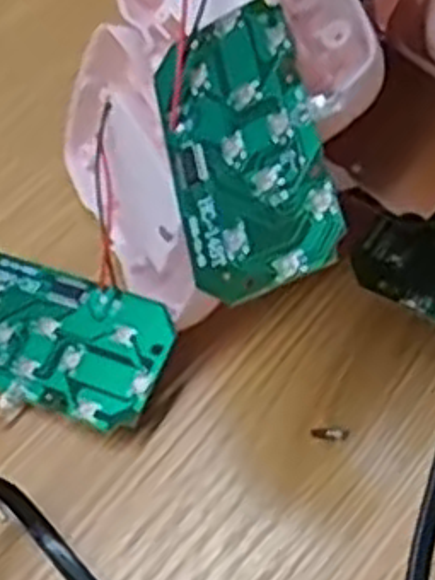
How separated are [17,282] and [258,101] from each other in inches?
3.87

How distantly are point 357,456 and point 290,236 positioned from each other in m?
0.070

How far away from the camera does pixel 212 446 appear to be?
0.271 m

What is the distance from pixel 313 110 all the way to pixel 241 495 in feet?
0.326

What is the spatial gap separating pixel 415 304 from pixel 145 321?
0.073 metres

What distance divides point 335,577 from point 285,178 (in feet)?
0.317

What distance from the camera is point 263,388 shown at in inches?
10.99

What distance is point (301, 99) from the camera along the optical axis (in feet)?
0.765

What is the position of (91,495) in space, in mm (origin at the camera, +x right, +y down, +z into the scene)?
(-32, 53, 267)

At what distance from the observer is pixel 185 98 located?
25.0 centimetres

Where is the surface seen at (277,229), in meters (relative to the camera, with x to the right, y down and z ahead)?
(0.013, -0.014, 0.227)

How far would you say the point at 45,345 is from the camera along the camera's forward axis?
0.286 metres

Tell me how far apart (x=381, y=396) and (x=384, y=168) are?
0.061 metres

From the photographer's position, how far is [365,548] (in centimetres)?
24.8

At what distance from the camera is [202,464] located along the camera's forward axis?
268mm

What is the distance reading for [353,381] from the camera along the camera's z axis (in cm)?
27.4

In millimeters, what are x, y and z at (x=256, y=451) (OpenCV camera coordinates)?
(10, 42, 268)

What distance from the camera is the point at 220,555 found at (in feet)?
0.830
